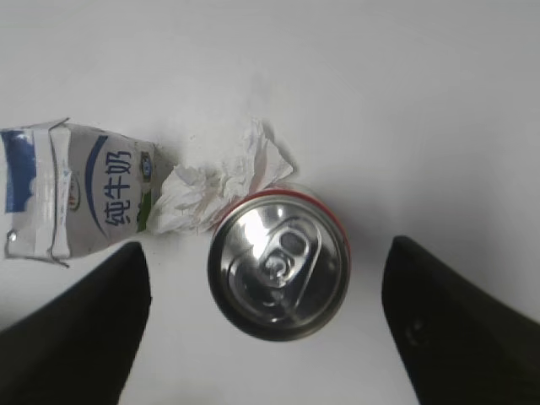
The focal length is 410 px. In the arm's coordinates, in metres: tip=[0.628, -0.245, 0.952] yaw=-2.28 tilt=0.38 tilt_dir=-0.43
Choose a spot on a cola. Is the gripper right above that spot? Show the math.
Cola: at (280, 264)
Where the gripper would land: (275, 250)
Offset right in the image ~ 0.002 m
Offset up in the image ~ -0.005 m
Image right, in the arm's axes = (cos(yaw), sin(yaw)) = (cos(-2.28), sin(-2.28)) = (-0.651, -0.759)
Image up, in the arm's axes = (-sin(yaw), cos(yaw)) = (0.759, -0.651)
Move = offset right * image right + offset up * image up = 0.002 * (-0.651, -0.759) + (-0.005) * (0.759, -0.651) = (-0.005, 0.002) m
New position = tip + move = (0.628, -0.245) + (-0.005, 0.002) = (0.623, -0.243) m
Distance to move = sqrt((-0.005)**2 + 0.002**2) = 0.005 m
Lined up (within 0.02 m)? 0.005 < 0.02, so yes
